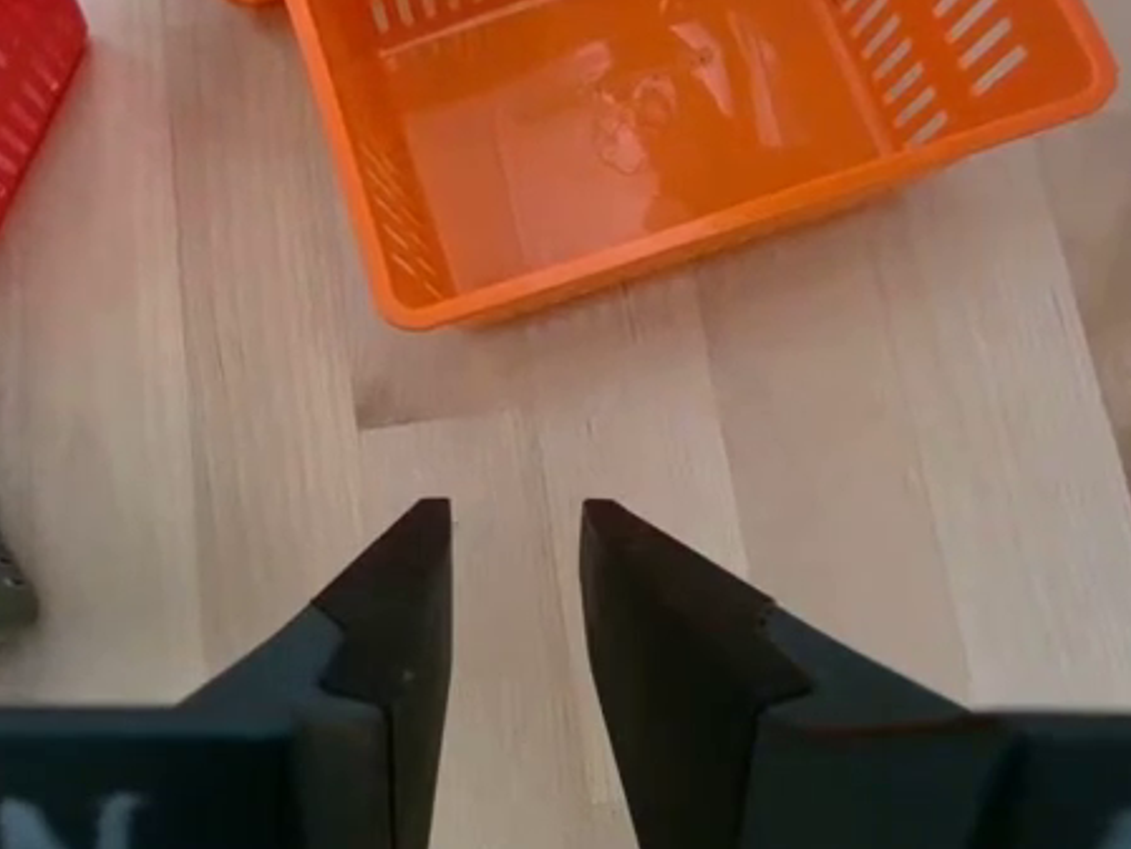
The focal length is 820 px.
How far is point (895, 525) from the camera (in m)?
0.198
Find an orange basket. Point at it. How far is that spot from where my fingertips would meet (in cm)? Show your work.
Where the fingertips would meet: at (526, 551), depth ≈ 10.9 cm
Orange basket: at (603, 112), depth ≈ 22.2 cm
Forward = object depth − fingertip depth = 22.2 − 10.9 = 11.3 cm
Right of the fingertips ≈ 3.2 cm
Down from the fingertips ≈ -10.0 cm
Total distance = √(forward² + right² + down²) = √(11.3² + 3.2² + (-10.0)²) = 15.4 cm
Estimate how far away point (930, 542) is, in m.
0.197
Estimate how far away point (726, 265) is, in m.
0.213
